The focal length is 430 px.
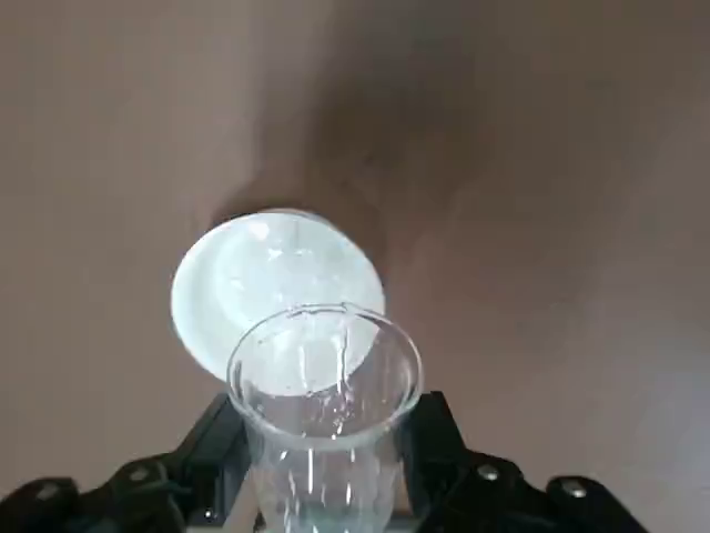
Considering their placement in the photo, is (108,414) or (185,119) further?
(108,414)

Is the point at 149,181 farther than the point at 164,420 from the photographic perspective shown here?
No

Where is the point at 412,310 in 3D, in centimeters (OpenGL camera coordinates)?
(3.7, -2.7, -29.8)

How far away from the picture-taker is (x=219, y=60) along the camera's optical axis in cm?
22.5

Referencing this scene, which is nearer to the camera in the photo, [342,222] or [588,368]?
[342,222]

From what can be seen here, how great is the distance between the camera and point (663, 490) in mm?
397

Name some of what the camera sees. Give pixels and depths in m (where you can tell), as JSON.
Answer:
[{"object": "measuring cup", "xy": [317, 471]}, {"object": "white bowl", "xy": [240, 277], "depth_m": 0.247}]

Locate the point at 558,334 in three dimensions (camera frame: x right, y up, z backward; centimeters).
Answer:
(14.7, -4.7, -31.3)

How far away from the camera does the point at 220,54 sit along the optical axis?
224mm

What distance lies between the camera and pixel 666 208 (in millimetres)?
274

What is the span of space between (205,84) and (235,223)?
0.080 meters

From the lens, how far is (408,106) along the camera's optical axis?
239 millimetres

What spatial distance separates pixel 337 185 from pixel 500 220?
4.15 inches

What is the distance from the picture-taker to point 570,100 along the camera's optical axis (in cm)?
24.2

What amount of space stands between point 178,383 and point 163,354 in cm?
2.7

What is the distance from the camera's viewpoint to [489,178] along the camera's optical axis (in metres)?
0.259

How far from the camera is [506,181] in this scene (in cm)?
26.1

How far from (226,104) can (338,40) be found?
0.228ft
